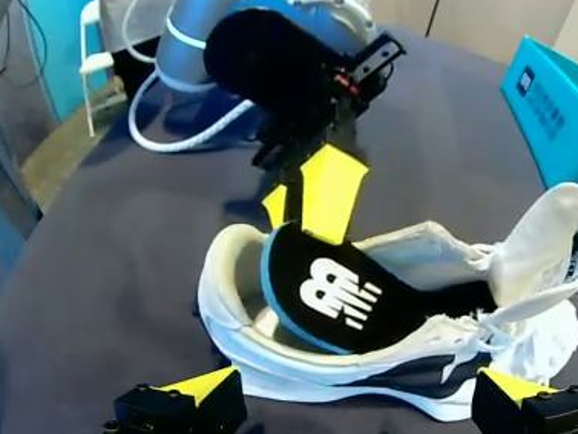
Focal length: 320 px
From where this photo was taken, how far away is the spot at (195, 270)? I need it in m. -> Approx. 0.273m
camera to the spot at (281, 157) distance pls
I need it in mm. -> Approx. 224mm
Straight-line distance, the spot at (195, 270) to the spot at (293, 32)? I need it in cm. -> Approx. 20.2cm
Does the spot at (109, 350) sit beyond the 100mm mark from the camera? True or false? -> True
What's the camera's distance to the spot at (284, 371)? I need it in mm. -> Approx. 156mm
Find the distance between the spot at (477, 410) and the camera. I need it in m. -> Approx. 0.081m
